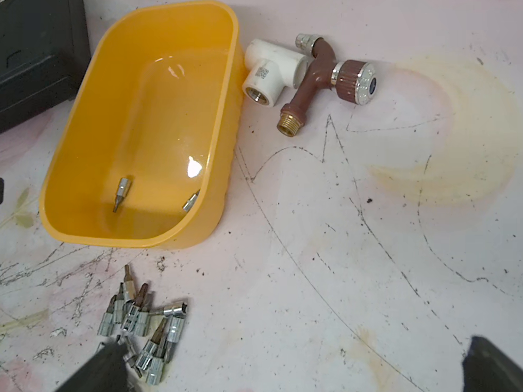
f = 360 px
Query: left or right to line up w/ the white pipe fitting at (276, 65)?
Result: Left
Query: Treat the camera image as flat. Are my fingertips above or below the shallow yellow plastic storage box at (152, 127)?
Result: Below
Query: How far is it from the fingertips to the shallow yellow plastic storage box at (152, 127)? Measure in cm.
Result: 36 cm
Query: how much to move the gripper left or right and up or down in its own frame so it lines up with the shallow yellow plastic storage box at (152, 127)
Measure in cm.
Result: Left 16 cm, down 7 cm
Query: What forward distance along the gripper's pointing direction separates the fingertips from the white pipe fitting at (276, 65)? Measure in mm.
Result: 300 mm
